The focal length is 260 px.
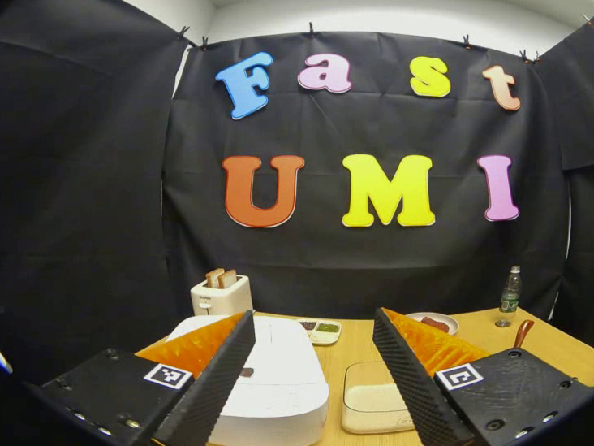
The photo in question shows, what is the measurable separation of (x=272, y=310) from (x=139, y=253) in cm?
54.4

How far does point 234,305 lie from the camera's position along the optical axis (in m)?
0.66

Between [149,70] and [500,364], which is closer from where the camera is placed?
[500,364]

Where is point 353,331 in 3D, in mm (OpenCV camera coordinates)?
(154, 360, 684)

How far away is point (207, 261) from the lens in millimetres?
952

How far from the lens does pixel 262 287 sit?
913mm

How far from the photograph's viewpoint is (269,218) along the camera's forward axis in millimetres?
917

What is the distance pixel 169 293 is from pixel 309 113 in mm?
980

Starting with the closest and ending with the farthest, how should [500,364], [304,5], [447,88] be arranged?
[500,364] < [447,88] < [304,5]

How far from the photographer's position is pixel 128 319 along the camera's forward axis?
0.75 m

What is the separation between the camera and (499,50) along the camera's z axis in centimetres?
68.9

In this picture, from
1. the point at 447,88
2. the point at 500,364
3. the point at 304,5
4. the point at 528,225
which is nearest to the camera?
the point at 500,364

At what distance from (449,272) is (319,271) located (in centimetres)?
48.1

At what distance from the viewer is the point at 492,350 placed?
428 mm

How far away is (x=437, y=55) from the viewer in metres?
0.77

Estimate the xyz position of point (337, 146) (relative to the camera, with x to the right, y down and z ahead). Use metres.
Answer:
(0.140, -0.307, 0.876)

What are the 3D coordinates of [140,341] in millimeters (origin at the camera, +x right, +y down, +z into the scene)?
(-619, 534, 777)

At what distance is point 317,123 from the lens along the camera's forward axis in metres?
0.88

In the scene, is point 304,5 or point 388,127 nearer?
point 388,127

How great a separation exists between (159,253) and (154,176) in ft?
1.10

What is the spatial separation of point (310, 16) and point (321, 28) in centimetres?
25.8

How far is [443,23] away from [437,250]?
1327 millimetres
